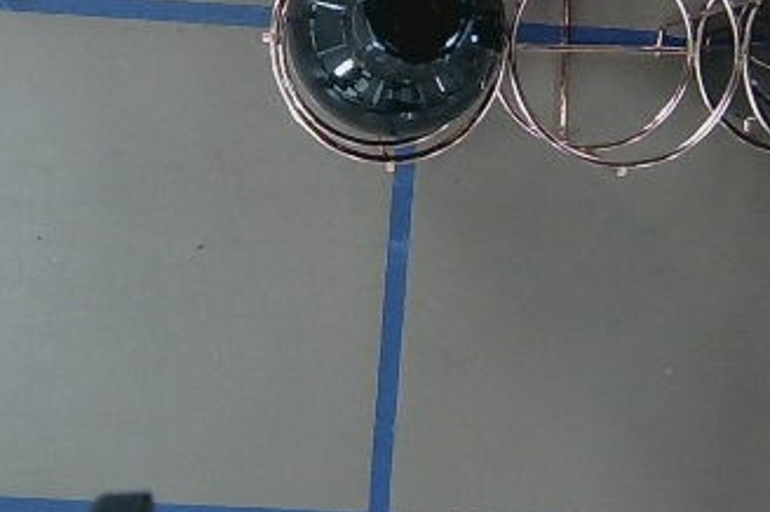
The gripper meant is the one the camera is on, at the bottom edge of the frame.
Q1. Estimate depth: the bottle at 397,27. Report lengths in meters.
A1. 0.251 metres.

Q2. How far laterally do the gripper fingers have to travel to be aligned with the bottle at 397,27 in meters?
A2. 0.013 metres left.

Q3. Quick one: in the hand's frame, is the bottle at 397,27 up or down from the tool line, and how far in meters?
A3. 0.069 metres up.

